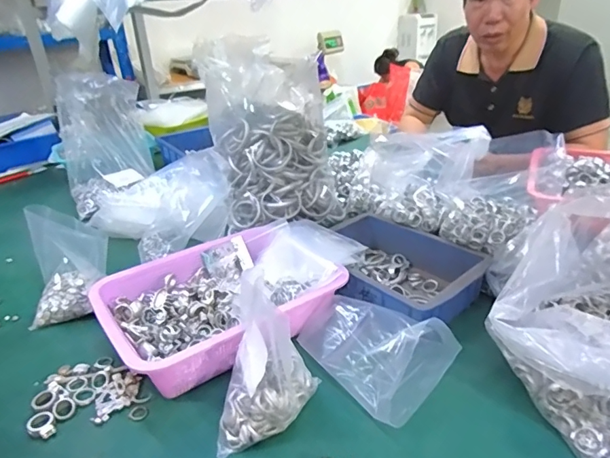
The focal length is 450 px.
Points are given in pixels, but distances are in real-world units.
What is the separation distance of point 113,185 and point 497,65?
986 millimetres

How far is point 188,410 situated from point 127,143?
74.6 cm

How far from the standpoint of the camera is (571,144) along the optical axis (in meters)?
1.009

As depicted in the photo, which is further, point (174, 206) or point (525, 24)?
point (525, 24)

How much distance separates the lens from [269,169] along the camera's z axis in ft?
2.515

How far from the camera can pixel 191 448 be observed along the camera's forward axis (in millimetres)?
465

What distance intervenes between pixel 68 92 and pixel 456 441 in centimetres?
103.4

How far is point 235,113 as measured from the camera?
80.7cm

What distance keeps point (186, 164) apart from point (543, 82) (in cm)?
86.1

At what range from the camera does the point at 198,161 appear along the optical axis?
0.999 meters

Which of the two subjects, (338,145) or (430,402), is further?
(338,145)

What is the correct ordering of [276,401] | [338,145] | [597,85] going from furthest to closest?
1. [338,145]
2. [597,85]
3. [276,401]

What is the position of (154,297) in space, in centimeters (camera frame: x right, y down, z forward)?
(-20.9, 9.5, 61.9)

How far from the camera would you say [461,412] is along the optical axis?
1.600 feet

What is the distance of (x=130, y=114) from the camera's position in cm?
107.3

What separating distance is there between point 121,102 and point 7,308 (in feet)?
1.763

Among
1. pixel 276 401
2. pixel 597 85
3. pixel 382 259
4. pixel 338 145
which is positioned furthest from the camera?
pixel 338 145

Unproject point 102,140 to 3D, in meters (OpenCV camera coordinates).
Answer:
(-0.508, -0.223, 1.119)

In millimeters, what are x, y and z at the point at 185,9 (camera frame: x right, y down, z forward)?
(-307, -562, 1140)

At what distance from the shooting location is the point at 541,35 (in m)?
1.038

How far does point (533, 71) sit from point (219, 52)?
1040mm

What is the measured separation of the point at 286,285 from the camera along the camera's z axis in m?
0.626

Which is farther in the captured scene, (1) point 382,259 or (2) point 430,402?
(1) point 382,259
